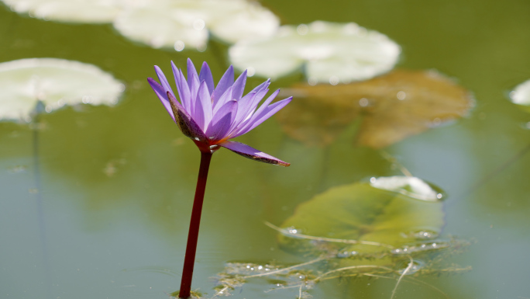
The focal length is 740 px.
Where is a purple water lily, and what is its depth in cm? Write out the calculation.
Location: (218, 109)
Edges: (148, 79), (287, 163)
Apparent span = sqrt((287 - 148)^2 + (163 - 79)^2) = 162 px
Real span: about 11.8 cm
Depth = focal length * real span / apparent span = 740 * 11.8 / 162 = 53.9 cm
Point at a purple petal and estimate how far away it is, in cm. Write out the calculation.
Location: (252, 153)
Edges: (220, 143), (288, 165)
Apparent span = sqrt((288 - 220)^2 + (165 - 143)^2) = 71 px
Real span: about 5.1 cm
Depth = focal length * real span / apparent span = 740 * 5.1 / 71 = 53.2 cm
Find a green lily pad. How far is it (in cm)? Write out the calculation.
Location: (318, 52)
Edges: (228, 53), (399, 52)
Apparent span = sqrt((399 - 228)^2 + (53 - 52)^2) = 171 px
Real span: about 23.0 cm
Depth = focal length * real span / apparent span = 740 * 23.0 / 171 = 99.5 cm
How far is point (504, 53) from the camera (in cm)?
105.6
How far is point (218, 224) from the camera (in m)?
0.692
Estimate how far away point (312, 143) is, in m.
0.831
